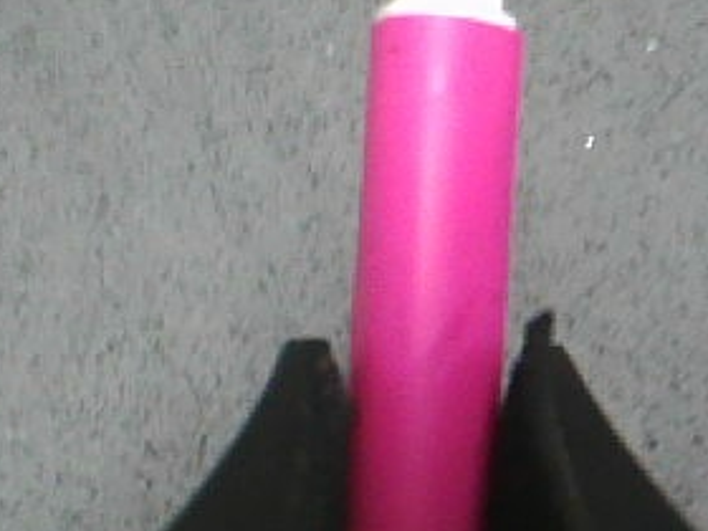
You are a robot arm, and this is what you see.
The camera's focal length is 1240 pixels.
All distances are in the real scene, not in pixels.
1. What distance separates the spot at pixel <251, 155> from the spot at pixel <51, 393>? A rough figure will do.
9 centimeters
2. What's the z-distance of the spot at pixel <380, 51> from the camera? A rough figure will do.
11 centimeters
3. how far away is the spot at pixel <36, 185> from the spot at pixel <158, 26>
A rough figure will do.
7 centimeters
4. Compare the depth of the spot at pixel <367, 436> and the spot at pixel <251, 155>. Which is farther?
the spot at pixel <251, 155>
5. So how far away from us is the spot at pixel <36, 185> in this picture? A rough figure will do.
38 centimeters
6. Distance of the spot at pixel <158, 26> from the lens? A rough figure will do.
41 centimeters
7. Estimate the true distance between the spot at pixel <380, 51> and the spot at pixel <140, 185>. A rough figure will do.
27 centimeters
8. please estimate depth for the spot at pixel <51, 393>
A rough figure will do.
34 centimeters
